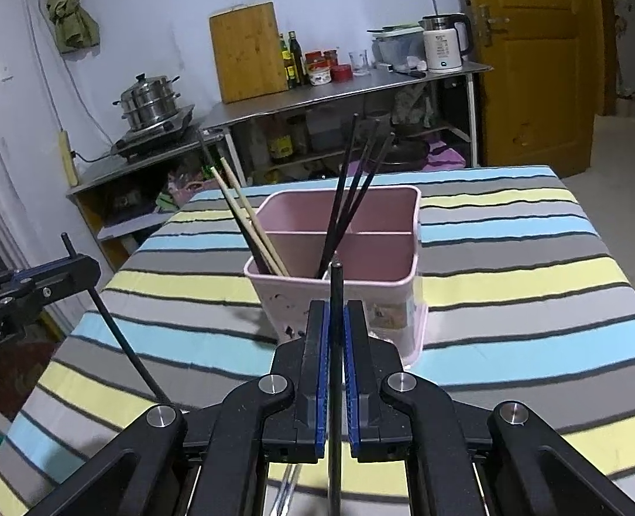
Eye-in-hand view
**Question:** Work out how far the point at <402, 66> is from the camera's viewpoint.
**Answer:** 1.4 metres

**Question:** Give me the depth of the point at <487, 145>.
**Answer:** 1.5 metres

**Question:** quick q: the point at <450, 187> under 0.3 metres from the cam?
**Answer:** No

**Question:** how far apart the point at <402, 66> and the point at <471, 82>
**Answer:** 0.3 metres

**Question:** Can you tell me whether the point at <471, 82> or the point at <422, 390> is closer to the camera?
**Answer:** The point at <422, 390>

